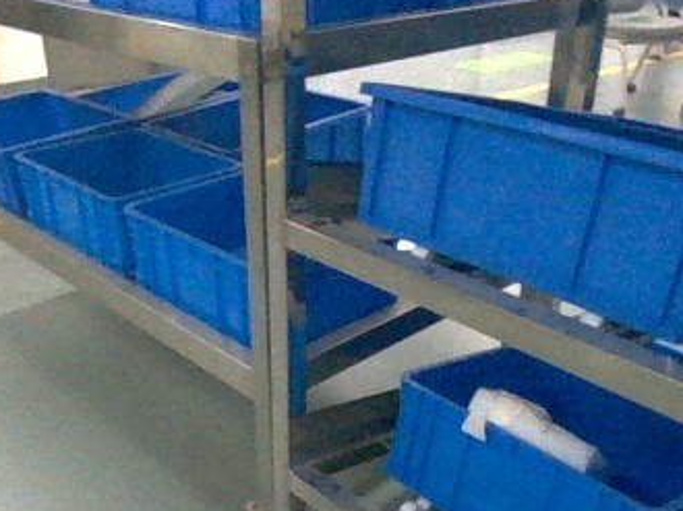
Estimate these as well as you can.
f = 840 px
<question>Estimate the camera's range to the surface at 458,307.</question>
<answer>0.91 m</answer>
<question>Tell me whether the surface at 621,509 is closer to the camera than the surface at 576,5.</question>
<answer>yes</answer>
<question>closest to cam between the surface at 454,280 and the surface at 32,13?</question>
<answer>the surface at 454,280</answer>
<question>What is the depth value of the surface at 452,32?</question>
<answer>1.33 m</answer>
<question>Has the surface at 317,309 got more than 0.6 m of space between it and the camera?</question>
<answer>yes</answer>
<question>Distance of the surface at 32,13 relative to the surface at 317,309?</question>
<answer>0.72 m</answer>
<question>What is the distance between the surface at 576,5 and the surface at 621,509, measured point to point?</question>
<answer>0.92 m</answer>
